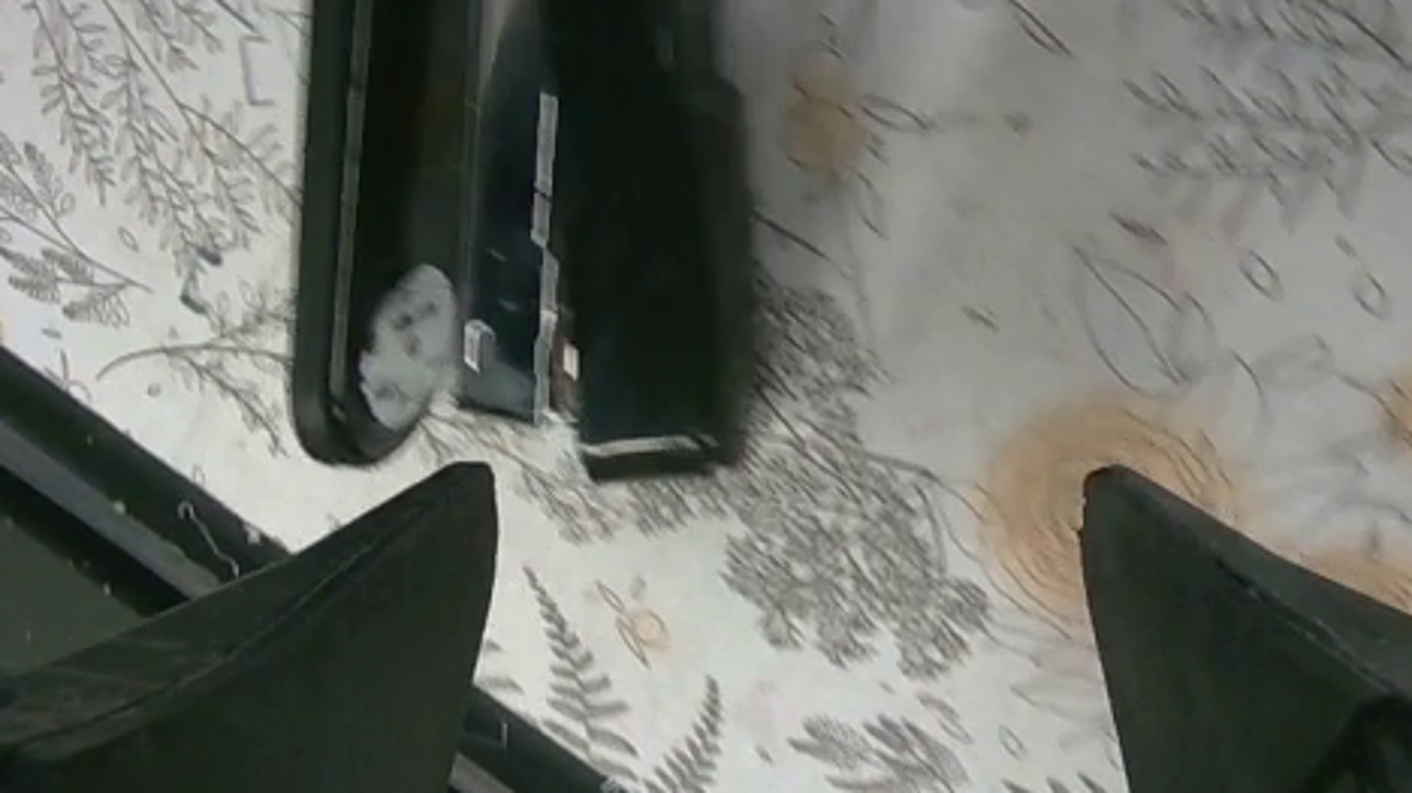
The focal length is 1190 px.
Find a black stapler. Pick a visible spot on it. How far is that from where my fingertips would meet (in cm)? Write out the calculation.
Where the fingertips would meet: pixel (786, 499), depth ≈ 14.9 cm
Black stapler: pixel (523, 224), depth ≈ 18.7 cm
Ahead = object depth − fingertip depth = 18.7 − 14.9 = 3.8 cm
Right of the fingertips ≈ -4.2 cm
Down from the fingertips ≈ -3.9 cm
Straight-line distance = √(ahead² + right² + down²) = √(3.8² + (-4.2)² + (-3.9)²) = 6.9 cm
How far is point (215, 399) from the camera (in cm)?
25.3
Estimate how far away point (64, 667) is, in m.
0.09
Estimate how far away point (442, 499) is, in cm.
13.0
